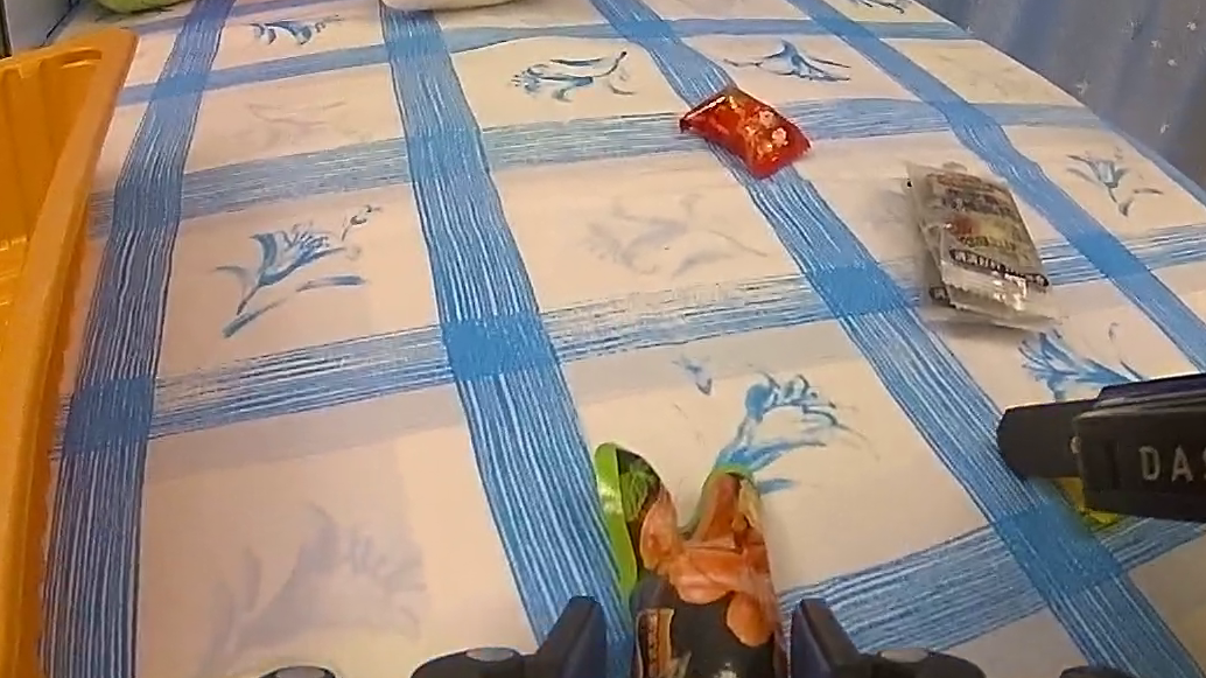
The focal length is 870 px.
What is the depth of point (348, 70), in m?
0.355
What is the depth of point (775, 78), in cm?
38.6
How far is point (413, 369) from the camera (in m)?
0.228
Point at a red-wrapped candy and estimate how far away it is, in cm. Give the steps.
Position in the image: (735, 123)
Edges: (703, 102), (792, 160)
Apparent span = sqrt((792 - 703)**2 + (160 - 102)**2) = 106 px
Real span ~ 4.3 cm
Depth = focal length * real span / apparent span = 870 * 4.3 / 106 = 35.3 cm
